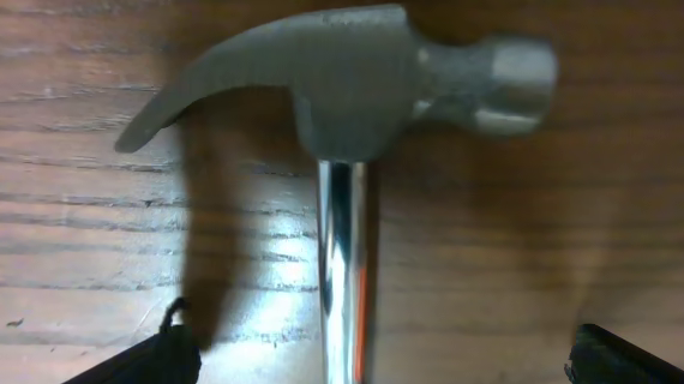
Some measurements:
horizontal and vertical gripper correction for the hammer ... 1 millimetre to the left; 65 millimetres up
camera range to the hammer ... 58 millimetres
